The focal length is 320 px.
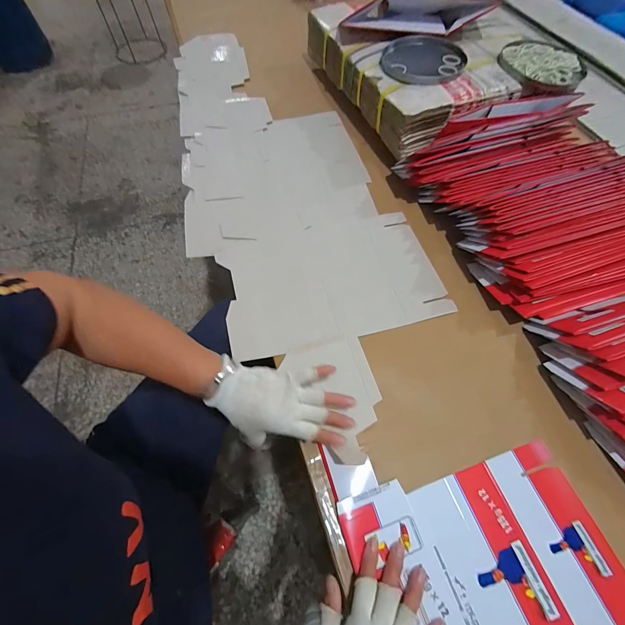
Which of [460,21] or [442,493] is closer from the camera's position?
[442,493]

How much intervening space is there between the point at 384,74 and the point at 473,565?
0.816 meters

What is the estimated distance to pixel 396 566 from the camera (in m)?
0.352

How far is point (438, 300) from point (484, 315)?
3.01 inches

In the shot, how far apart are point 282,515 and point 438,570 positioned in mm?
761

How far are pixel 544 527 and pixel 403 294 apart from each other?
35.6 centimetres

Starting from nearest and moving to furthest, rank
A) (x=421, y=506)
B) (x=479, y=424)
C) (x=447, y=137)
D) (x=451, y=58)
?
1. (x=421, y=506)
2. (x=479, y=424)
3. (x=447, y=137)
4. (x=451, y=58)

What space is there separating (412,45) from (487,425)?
75.7 cm

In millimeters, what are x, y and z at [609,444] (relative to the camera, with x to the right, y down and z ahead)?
(391, 174, 417)

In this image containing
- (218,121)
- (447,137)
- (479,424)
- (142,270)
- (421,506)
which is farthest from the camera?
(142,270)

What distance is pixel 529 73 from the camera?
0.620m

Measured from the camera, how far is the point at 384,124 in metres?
0.654

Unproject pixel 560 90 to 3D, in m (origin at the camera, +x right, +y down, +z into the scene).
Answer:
(0.493, -0.442, 0.629)

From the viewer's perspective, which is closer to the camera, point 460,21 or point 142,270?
point 460,21

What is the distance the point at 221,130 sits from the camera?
2.451ft

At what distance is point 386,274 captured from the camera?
22.19 inches

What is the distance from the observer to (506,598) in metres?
0.348

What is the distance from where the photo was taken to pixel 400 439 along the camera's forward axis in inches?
16.90

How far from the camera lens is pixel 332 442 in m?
0.390

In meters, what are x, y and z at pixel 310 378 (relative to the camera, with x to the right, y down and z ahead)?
(-0.002, 0.085, 0.410)

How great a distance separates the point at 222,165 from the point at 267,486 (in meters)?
0.951

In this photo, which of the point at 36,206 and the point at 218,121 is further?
the point at 36,206

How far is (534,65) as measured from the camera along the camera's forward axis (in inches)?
24.67
